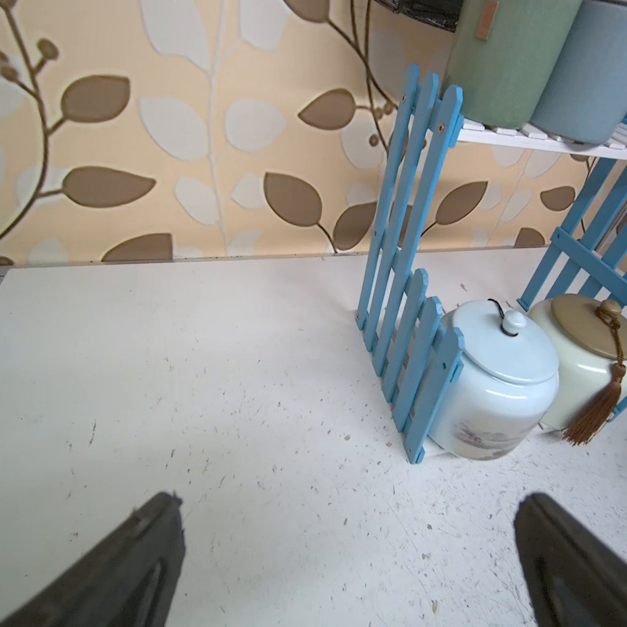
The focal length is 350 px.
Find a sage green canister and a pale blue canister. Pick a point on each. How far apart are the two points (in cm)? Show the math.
Sage green canister: at (512, 33), depth ≈ 23.6 cm
Pale blue canister: at (620, 33), depth ≈ 25.0 cm
Gap in the image plane ≈ 8.5 cm
Depth gap = 25.0 - 23.6 = 1.4 cm
Distance = √(gap in the image plane² + depth gap²) = √(8.5² + 1.4²) = 8.6 cm
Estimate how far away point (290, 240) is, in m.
0.609
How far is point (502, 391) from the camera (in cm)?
28.9
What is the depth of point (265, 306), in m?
0.490
